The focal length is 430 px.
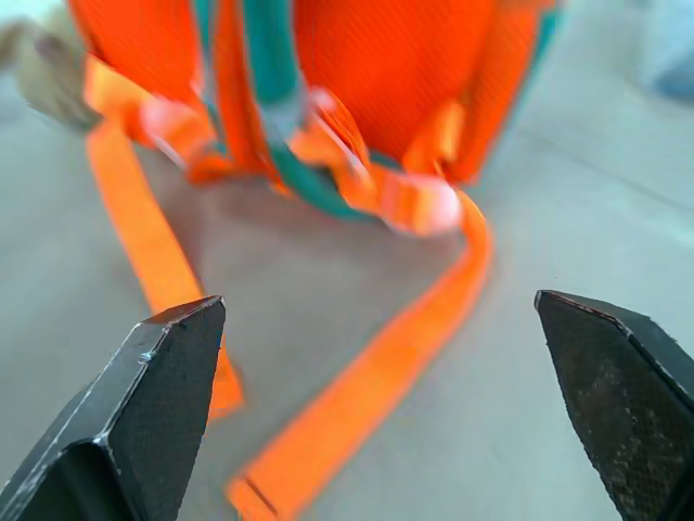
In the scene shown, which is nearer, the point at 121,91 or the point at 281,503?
the point at 281,503

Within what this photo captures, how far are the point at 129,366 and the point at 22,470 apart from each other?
1.8 centimetres

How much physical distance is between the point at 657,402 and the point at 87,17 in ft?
0.94

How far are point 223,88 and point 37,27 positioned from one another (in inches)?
6.16

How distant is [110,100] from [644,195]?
1.051 feet

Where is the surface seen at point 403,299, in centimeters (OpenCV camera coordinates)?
(3.0, 1.9, 20.9)

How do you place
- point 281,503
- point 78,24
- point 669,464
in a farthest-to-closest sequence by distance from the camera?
point 78,24 > point 281,503 > point 669,464

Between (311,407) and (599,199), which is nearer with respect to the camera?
(311,407)

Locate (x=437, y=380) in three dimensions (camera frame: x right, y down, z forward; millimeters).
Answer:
(41, 51, 182)

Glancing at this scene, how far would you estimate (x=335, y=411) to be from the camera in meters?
0.17

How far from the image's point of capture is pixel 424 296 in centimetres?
21.0

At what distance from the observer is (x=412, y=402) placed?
177 millimetres

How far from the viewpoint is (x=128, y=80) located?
0.24 m

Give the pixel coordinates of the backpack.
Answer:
(358, 131)

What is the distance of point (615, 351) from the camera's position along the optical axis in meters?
0.07

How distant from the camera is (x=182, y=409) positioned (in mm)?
76

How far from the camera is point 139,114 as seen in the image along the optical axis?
0.24 m

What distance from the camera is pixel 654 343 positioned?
2.66 inches
